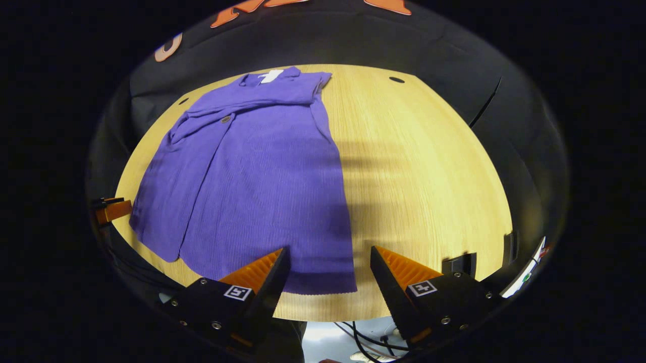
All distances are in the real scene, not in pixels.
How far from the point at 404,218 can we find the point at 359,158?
100mm

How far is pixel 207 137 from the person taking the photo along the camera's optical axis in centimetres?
21.6

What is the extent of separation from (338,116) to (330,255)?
0.232 metres

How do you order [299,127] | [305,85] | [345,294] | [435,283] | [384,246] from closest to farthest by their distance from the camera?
[435,283], [345,294], [384,246], [299,127], [305,85]

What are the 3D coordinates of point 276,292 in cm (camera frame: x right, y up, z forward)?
(-3.5, -8.8, 9.2)

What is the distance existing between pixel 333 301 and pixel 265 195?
145 millimetres

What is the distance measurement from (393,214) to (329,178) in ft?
0.280

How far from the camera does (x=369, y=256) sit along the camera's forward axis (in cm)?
14.3

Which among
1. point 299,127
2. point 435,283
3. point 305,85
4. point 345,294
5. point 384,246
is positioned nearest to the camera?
point 435,283

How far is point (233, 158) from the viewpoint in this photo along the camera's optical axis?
195 millimetres

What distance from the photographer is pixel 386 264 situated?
10.5cm

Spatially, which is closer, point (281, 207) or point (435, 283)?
point (435, 283)

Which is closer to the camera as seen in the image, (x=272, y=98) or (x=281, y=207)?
(x=281, y=207)

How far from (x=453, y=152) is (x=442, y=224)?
16.6 centimetres

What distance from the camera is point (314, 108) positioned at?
242 millimetres

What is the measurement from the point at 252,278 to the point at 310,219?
3.41 inches

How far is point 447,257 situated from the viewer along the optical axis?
13.3 cm

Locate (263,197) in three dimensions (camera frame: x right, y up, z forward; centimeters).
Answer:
(-6.6, -1.4, 16.9)

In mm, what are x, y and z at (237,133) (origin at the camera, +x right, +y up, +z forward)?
(-138, 97, 220)

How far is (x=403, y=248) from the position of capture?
14.5 cm

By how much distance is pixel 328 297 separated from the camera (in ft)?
0.401

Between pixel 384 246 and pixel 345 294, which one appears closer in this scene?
pixel 345 294

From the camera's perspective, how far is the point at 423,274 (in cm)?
8.2
